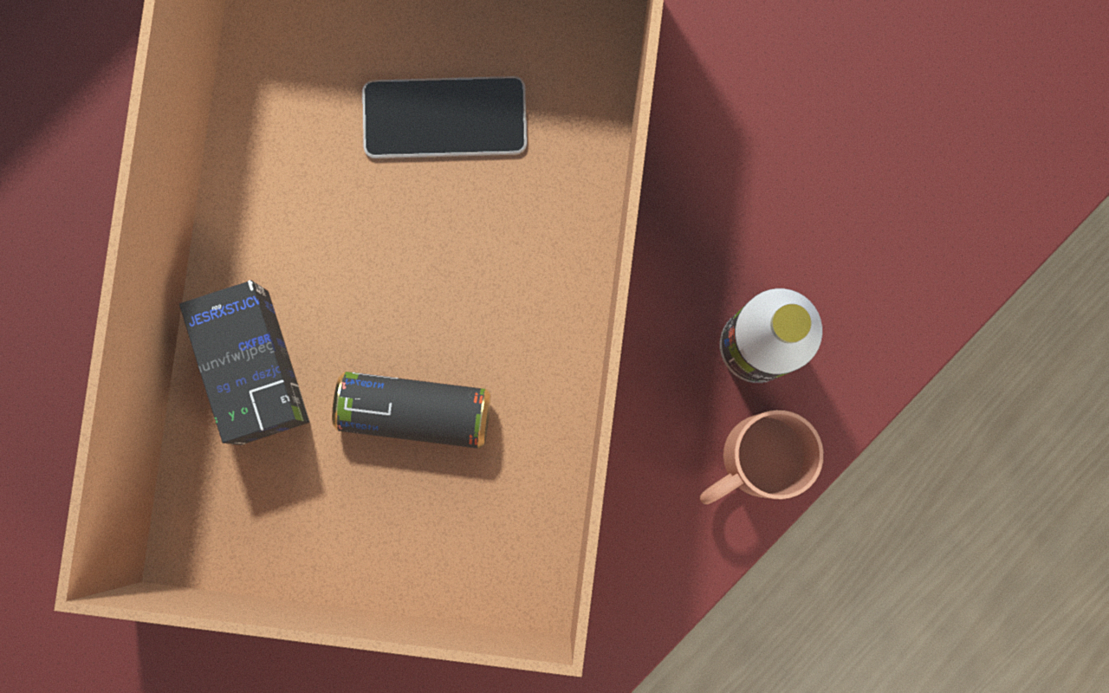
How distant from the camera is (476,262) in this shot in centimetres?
142.2

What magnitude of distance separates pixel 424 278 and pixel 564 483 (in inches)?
8.82

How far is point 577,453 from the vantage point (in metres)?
1.408

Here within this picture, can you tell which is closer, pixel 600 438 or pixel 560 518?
pixel 600 438

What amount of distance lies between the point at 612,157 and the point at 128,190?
1.449 feet

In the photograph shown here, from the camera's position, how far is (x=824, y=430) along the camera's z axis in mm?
1412

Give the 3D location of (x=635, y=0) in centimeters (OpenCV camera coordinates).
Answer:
(7.4, -31.8, 144.1)

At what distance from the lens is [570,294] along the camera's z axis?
1419 mm

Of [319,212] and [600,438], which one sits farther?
[319,212]

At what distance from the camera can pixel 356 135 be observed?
56.35 inches

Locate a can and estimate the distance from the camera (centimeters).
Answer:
[411, 410], 135.8 centimeters

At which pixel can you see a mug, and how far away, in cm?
(769, 457), 140.6 cm

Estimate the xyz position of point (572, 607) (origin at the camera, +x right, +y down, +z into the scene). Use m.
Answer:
(0.016, 0.232, 1.396)

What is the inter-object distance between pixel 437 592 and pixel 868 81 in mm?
606

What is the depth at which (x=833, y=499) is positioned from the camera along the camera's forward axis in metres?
2.226

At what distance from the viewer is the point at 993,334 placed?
2.245m

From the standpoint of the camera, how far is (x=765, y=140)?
143.3cm

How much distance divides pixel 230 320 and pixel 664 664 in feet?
3.543

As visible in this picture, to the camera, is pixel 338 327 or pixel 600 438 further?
pixel 338 327
